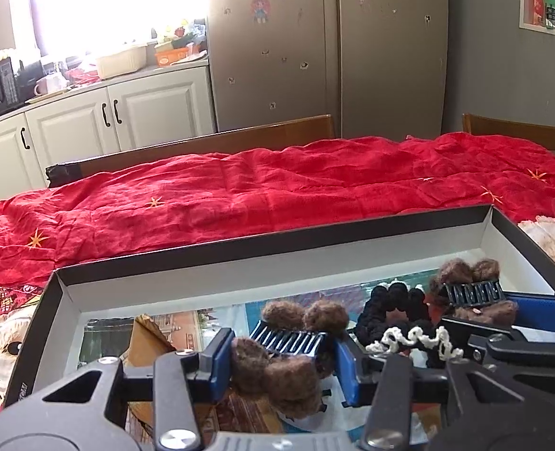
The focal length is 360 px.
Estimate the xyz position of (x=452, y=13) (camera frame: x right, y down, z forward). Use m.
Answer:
(0.707, -0.893, 1.139)

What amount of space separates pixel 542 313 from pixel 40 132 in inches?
71.71

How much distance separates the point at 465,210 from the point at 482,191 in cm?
11.4

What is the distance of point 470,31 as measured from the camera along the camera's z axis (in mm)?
1086

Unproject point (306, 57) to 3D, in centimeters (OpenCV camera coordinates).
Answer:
(9.9, -58.2, 112.7)

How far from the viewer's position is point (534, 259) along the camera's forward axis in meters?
0.194

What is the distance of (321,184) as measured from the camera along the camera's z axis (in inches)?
13.95

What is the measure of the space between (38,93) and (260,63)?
3.825 feet

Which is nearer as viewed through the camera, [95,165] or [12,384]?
[12,384]

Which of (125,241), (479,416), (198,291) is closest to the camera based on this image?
(479,416)

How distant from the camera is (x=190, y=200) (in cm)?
33.2

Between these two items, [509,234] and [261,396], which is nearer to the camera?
[261,396]

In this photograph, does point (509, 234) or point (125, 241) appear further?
point (125, 241)

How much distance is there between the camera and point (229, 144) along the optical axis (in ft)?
1.720

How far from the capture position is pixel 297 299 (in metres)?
0.209

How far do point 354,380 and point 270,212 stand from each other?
8.45 inches

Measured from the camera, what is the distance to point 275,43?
1.083m

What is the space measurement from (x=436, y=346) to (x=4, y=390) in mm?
252

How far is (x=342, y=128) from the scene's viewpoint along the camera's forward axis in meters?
1.277

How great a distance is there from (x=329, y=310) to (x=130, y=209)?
0.251 metres

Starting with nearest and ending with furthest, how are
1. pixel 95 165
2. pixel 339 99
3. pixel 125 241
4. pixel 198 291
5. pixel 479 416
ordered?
pixel 479 416
pixel 198 291
pixel 125 241
pixel 95 165
pixel 339 99

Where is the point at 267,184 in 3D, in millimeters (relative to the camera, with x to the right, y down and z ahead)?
(-10, -42, 362)

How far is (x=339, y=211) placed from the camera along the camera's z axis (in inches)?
12.20
